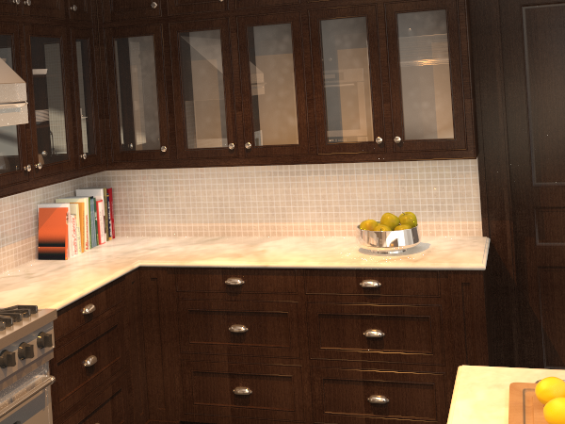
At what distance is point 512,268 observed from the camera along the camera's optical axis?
14.4 ft

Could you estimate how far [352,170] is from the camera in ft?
14.9

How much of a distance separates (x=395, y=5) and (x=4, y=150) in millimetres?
1983

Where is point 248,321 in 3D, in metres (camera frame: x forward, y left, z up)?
(4.20, 0.17, -0.53)

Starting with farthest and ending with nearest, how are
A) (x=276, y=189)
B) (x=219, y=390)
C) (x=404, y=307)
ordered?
1. (x=276, y=189)
2. (x=219, y=390)
3. (x=404, y=307)

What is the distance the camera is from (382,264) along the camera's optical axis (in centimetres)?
394

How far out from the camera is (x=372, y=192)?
452 centimetres

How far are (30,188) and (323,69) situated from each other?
1.55 metres

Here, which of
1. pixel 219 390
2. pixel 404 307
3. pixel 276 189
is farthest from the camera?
pixel 276 189

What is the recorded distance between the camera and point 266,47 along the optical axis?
4.24 metres

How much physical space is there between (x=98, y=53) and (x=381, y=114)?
63.0 inches

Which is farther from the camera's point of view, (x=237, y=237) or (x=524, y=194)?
(x=237, y=237)

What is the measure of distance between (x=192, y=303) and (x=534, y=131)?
195cm

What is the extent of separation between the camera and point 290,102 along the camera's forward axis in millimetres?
4256

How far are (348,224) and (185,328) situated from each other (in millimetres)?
1034

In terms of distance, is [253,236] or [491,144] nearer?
[491,144]

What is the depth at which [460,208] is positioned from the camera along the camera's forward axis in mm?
4418

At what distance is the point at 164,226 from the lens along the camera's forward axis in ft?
16.0

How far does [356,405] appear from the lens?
4.12 meters

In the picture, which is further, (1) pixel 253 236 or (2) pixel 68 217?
(1) pixel 253 236

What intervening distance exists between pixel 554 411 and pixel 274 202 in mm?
2770

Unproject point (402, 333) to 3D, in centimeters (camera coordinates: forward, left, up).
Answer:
(400, -55, -55)

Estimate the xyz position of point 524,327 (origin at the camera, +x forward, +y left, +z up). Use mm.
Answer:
(4518, -1248, -582)
